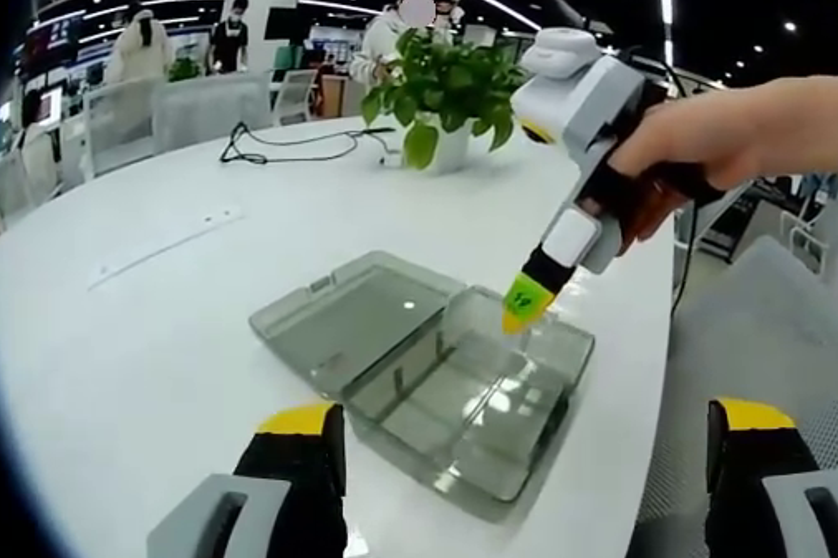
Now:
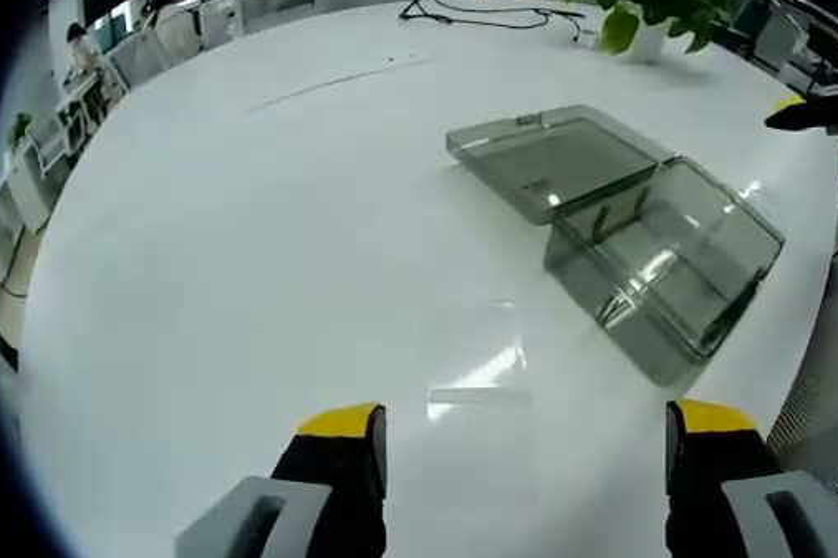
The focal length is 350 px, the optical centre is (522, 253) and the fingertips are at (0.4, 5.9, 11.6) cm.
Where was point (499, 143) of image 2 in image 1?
[295, 317]
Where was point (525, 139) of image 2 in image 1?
[321, 305]
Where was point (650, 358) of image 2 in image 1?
[472, 504]
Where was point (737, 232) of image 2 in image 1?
[546, 344]
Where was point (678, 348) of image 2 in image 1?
[483, 500]
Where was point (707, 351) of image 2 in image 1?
[517, 490]
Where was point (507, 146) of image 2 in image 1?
[304, 317]
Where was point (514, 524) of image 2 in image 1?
out of view
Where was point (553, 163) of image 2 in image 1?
[348, 328]
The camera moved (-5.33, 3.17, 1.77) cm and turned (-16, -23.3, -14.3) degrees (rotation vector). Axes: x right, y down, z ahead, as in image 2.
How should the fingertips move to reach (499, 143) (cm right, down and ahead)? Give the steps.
Match in image 1: (295, 317)
Lens distortion: too large to triangulate
Depth ~ 26.7 cm
Right of the camera ~ -1.9 cm
Down from the camera ~ -8.7 cm
From the fingertips = (right, down, depth) - fingertips = (-1.9, -8.7, 26.7) - (0.4, 5.9, 11.6) = (-2.3, -14.6, 15.1) cm
Would the fingertips close on that exact spot? no
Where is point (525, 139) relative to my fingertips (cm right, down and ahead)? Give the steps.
Match in image 1: (321, 305)
Lens distortion: too large to triangulate
Depth ~ 27.8 cm
Right of the camera ~ 0.2 cm
Down from the camera ~ -9.3 cm
From the fingertips = (right, down, depth) - fingertips = (0.2, -9.3, 27.8) - (0.4, 5.9, 11.6) = (-0.2, -15.2, 16.2) cm
Would the fingertips close on that exact spot? no
